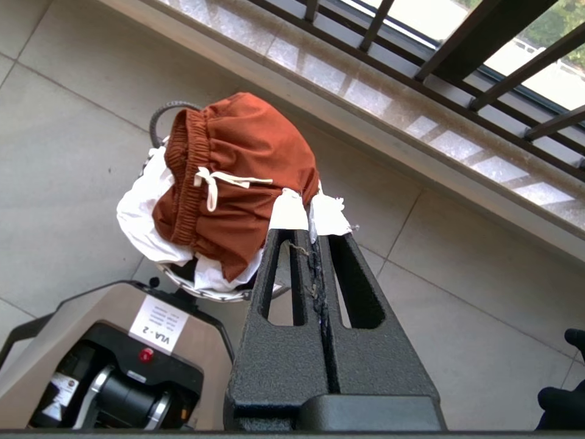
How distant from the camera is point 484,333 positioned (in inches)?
45.65

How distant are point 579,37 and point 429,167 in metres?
0.497

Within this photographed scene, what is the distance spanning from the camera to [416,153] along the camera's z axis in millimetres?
988

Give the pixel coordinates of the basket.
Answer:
(155, 130)

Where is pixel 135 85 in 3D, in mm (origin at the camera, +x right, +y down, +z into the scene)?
(-471, -404, 1159)

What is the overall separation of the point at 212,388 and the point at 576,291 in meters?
1.073

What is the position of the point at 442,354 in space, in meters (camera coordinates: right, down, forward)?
(0.430, 0.388, 1.148)

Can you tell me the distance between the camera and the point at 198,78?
3.822ft

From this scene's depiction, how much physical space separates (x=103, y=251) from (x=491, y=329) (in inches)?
45.00

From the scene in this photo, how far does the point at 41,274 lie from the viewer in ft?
3.563

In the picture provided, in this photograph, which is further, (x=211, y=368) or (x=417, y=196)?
(x=417, y=196)

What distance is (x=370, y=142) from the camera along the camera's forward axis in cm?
106.2

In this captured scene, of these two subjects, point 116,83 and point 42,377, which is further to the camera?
point 116,83

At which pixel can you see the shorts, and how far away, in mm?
(234, 177), 662 mm

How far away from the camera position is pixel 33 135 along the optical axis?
3.699ft

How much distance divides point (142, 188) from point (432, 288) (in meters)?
0.853

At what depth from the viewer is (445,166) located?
97.5cm

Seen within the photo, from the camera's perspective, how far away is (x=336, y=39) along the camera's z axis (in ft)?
2.719
